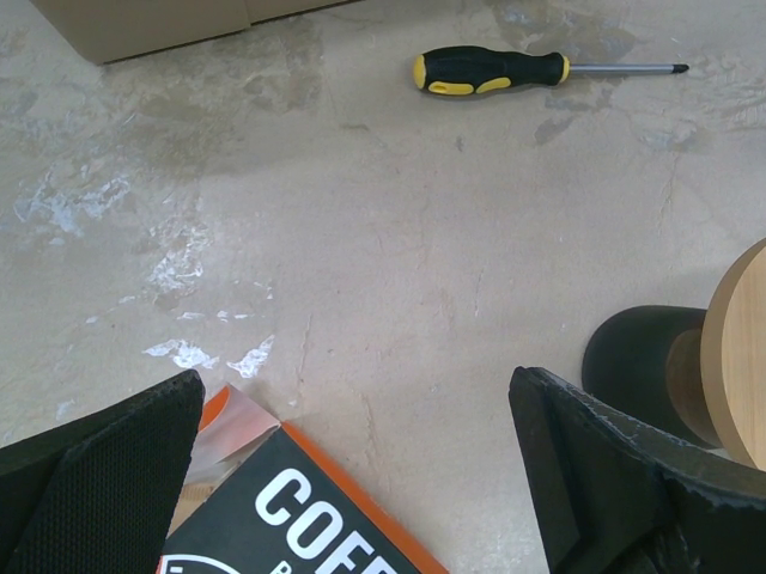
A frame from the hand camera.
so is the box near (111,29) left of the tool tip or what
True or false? true
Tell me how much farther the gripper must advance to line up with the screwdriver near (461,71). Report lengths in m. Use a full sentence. Depth-wise, along the approach, the screwdriver near (461,71) lies in front of the fingers by 0.237 m.
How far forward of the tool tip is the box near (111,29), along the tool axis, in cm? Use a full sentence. The remaining forward travel before the fingers are even with the box near (111,29) is 22.8 cm.
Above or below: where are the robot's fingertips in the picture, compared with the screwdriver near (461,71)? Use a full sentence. In the picture, the robot's fingertips are below the screwdriver near (461,71).
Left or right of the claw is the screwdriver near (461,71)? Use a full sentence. With respect to the fingers, the screwdriver near (461,71) is located on the right.
